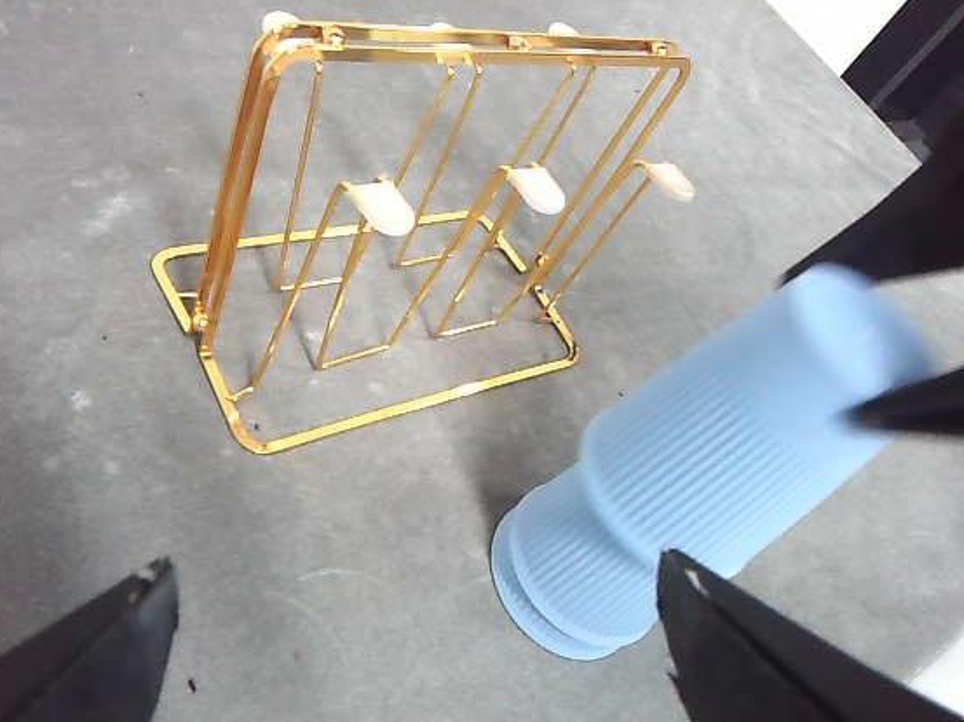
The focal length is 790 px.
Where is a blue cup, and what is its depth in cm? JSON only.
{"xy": [706, 464], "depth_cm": 26.7}
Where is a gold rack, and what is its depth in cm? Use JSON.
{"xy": [291, 39], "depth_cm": 28.3}
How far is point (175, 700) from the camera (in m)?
0.307
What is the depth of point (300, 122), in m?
0.526
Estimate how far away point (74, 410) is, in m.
0.356
